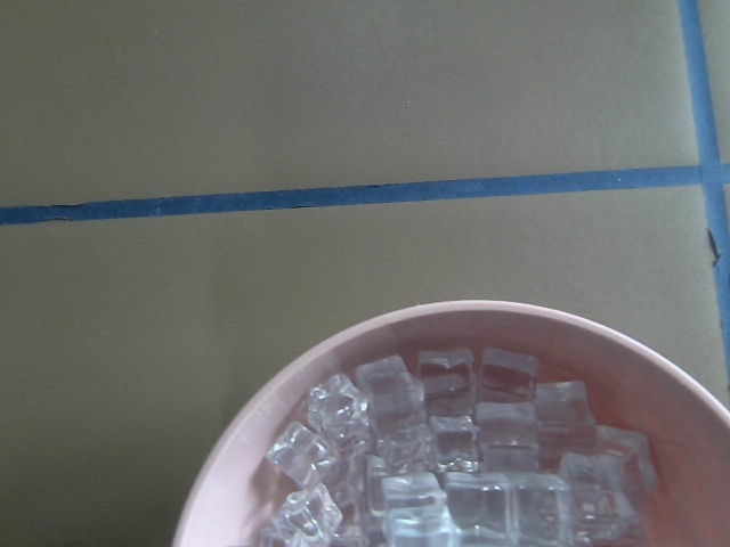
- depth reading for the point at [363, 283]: 274mm
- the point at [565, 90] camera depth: 280mm
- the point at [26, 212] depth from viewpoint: 289mm
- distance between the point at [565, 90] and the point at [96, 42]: 261mm
